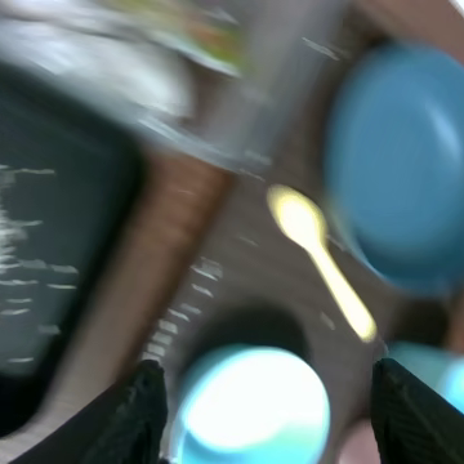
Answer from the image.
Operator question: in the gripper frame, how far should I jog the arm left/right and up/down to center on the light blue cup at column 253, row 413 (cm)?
left 0.8 cm, down 21.4 cm

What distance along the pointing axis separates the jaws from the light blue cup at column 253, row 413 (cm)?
approx. 17.4 cm

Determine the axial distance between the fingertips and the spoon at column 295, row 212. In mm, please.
approx. 247 mm

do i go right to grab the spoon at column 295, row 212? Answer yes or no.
yes

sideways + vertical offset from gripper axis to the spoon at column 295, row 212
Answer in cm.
right 2.7 cm, down 6.4 cm

